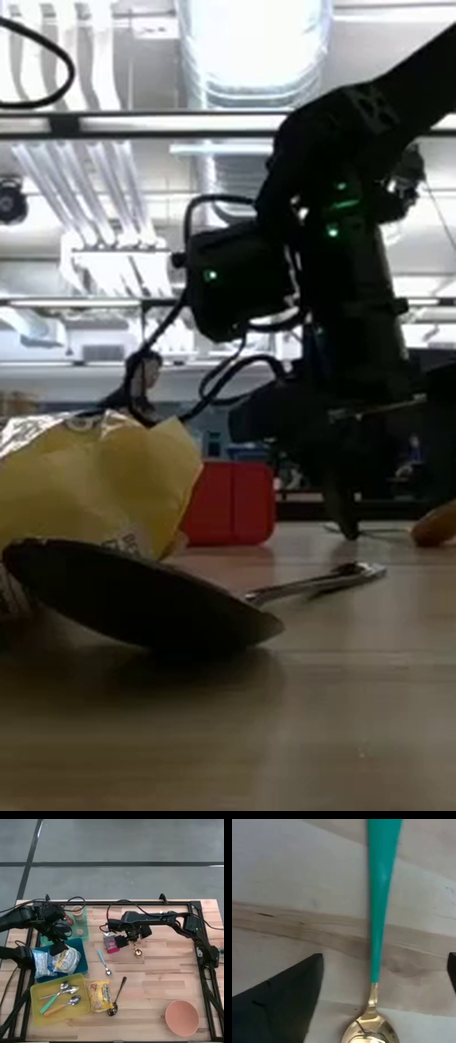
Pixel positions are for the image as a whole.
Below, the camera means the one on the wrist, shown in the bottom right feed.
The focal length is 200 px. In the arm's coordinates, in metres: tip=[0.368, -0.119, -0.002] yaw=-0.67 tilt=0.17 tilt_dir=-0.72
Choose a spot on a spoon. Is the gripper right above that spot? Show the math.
Spoon: pixel (377, 912)
Spot straight below the gripper: (388, 958)
Gap right in the picture ≈ -0.008 m
Gap up in the picture ≈ 0.027 m
Picture right, in the arm's axes = (cos(yaw), sin(yaw)) = (cos(-0.67), sin(-0.67)) = (0.784, -0.621)
Picture up, in the arm's axes = (-sin(yaw), cos(yaw)) = (0.621, 0.784)
Move = gap right · picture right + gap up · picture up = -0.008 · (0.784, -0.621) + 0.027 · (0.621, 0.784) = (0.010, 0.026) m
New position = tip + move = (0.368, -0.119) + (0.010, 0.026) = (0.378, -0.093) m
Distance to move = √(0.010² + 0.026²) = 0.028 m
Lined up (within 0.02 m)? 0.028 ≥ 0.02, so no
